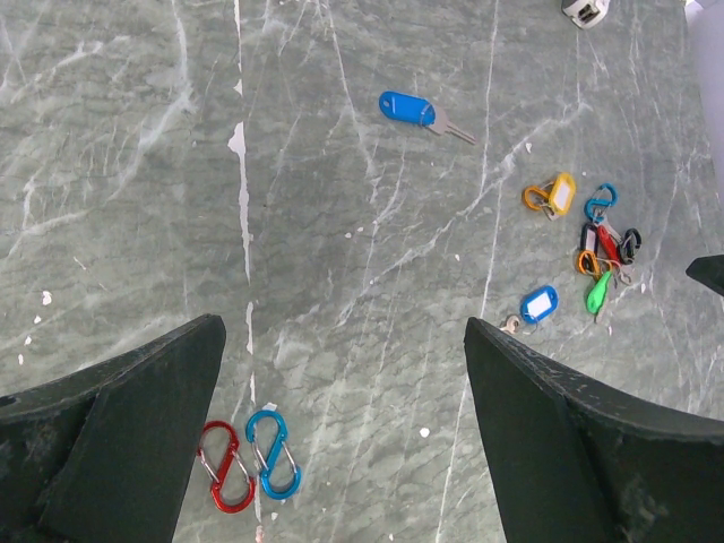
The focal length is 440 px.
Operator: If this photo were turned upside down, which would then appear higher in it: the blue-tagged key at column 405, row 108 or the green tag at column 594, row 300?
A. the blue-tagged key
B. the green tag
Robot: B.
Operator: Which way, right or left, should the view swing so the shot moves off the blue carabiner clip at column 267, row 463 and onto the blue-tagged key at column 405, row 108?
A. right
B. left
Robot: A.
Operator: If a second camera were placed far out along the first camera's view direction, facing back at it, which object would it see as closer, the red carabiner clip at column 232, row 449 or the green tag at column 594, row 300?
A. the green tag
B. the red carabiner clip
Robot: A.
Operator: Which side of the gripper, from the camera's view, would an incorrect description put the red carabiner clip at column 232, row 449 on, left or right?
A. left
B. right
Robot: B.
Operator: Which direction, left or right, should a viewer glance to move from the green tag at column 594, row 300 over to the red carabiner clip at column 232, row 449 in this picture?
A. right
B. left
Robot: B.
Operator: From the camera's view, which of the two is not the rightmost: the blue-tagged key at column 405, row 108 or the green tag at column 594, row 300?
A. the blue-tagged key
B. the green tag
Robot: A.
